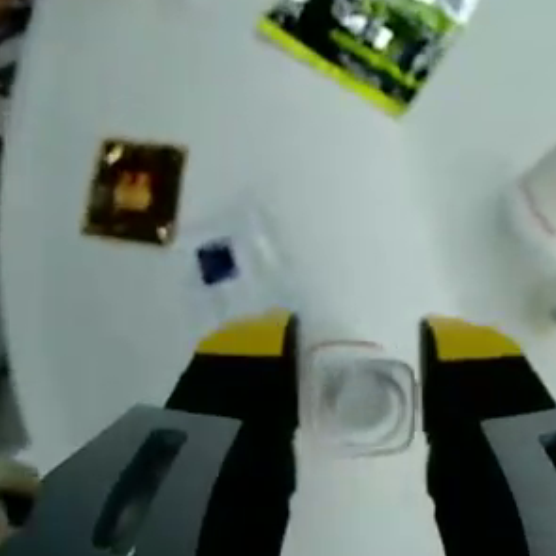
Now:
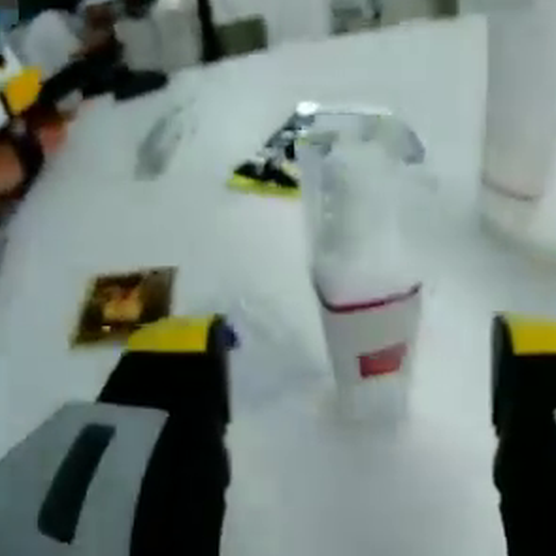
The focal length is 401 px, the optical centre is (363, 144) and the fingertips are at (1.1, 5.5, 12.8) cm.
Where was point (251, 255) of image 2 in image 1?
[265, 153]
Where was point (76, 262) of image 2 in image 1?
[86, 118]
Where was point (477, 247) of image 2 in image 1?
[482, 237]
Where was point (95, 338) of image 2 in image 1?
[107, 233]
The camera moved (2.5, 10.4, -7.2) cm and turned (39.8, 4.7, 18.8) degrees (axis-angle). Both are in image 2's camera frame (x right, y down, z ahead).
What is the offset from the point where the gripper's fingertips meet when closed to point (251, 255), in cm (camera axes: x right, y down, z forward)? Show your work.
In image 1: (265, 153)
Lens distortion: small
Corrected for the turn = (265, 153) rotated by (-39.8, -4.7, -18.8) degrees = (256, 553)
Parallax in y = 553 - 255 = 298 px
Pixels from centre = 553 - 144 = 409 px
Depth = (focal length × move down - pixels from centre × move ahead) / parallax = (401 × 10.4 - 409 × (-7.2)) / 298 = (4170.4 - (-2944.8)) / 298 = 7115.2 / 298 = 23.9 cm
Right of the camera ≈ -7.1 cm
Down from the camera ≈ 7.0 cm
Offset = (right, down, depth) - fingertips = (-7.1, 7.0, 23.9) - (1.1, 5.5, 12.8) = (-8.2, 1.5, 11.1) cm
Is that point where the fingertips would close? no
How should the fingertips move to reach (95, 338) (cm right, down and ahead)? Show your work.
In image 1: (107, 233)
Lens distortion: large, but it mostly cancels out here
Corrected for the turn = (107, 233) rotated by (-39.8, -4.7, -18.8) degrees = (-25, 902)
Parallax in y = 902 - 338 = 564 px
Pixels from centre = 902 - 144 = 758 px
Depth = (focal length × move down - pixels from centre × move ahead) / parallax = (401 × 10.4 - 758 × (-7.2)) / 564 = (4170.4 - (-5457.6)) / 564 = 9628 / 564 = 17.1 cm
Right of the camera ≈ -15.4 cm
Down from the camera ≈ 11.1 cm
Offset = (right, down, depth) - fingertips = (-15.4, 11.1, 17.1) - (1.1, 5.5, 12.8) = (-16.5, 5.6, 4.3) cm
Is that point where the fingertips would close? no
